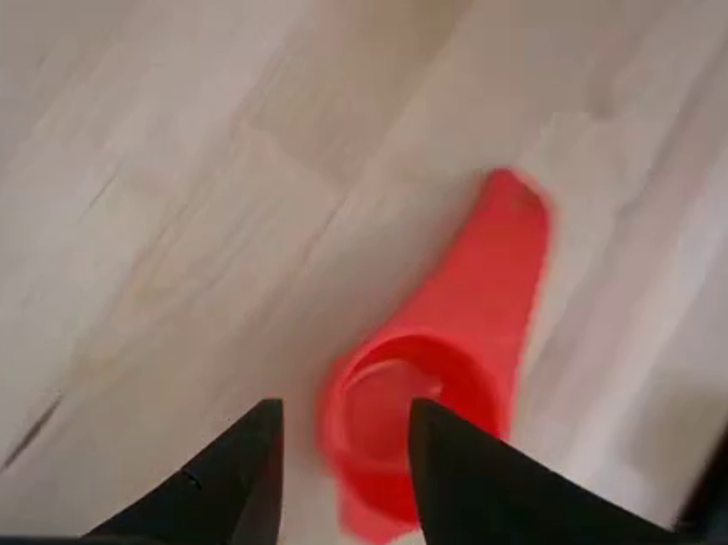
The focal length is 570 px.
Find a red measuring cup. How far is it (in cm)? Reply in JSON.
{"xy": [439, 356], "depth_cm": 19.6}
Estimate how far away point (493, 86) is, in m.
0.213
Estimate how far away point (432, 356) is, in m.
0.197
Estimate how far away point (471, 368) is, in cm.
19.3
